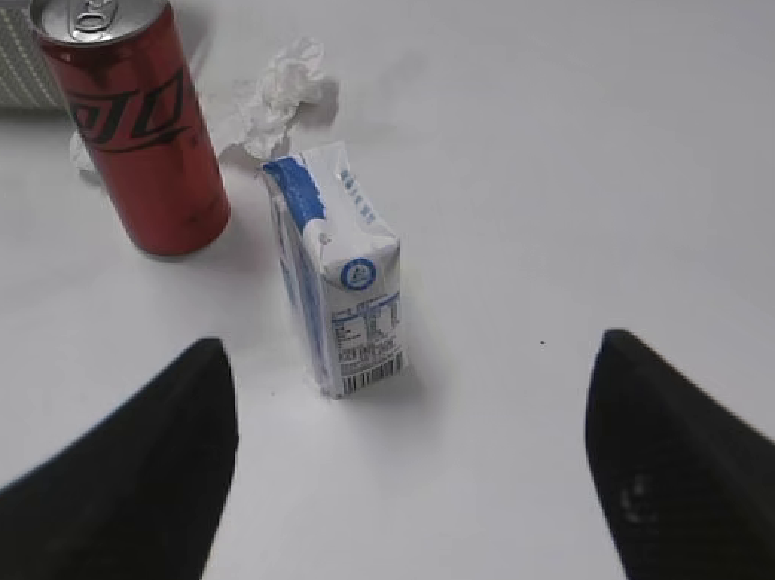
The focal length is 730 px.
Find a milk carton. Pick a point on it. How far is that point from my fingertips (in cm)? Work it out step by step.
Where the fingertips would meet: at (417, 395), depth ≈ 12.1 cm
Milk carton: at (339, 268), depth ≈ 27.3 cm
Ahead = object depth - fingertip depth = 27.3 - 12.1 = 15.2 cm
Right of the fingertips ≈ -3.0 cm
Down from the fingertips ≈ -1.6 cm
Total distance = √(ahead² + right² + down²) = √(15.2² + (-3.0)² + (-1.6)²) = 15.6 cm
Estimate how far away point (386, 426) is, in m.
0.338
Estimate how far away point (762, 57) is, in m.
0.519
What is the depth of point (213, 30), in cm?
52.6
